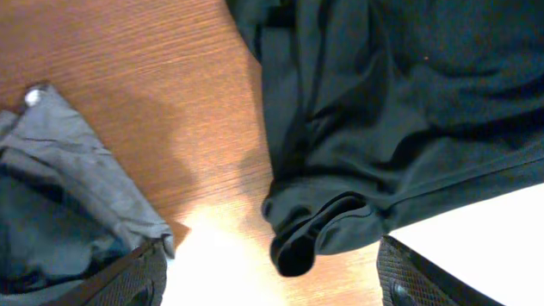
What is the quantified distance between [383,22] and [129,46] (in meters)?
0.28

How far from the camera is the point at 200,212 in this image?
0.36m

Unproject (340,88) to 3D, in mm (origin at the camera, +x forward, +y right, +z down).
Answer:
(301, 74, -70)

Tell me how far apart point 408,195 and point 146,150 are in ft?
1.04

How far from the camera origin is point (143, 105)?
13.09 inches

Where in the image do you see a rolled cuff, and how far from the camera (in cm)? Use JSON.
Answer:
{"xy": [312, 234], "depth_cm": 32.7}

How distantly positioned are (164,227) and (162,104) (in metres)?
0.15

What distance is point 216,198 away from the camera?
0.35 meters

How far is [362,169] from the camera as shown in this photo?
30.7 centimetres

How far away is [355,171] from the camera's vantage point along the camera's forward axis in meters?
0.31

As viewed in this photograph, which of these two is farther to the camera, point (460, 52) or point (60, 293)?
point (460, 52)

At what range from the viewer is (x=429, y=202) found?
1.064 feet

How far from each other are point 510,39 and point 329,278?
0.34 metres

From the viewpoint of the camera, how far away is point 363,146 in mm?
304

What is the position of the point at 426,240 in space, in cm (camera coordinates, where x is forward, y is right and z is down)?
(35.3, 19.7, 11.1)

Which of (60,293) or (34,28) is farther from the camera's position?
(34,28)

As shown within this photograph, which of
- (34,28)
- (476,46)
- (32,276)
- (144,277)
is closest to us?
(144,277)

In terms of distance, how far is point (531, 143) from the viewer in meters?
0.29
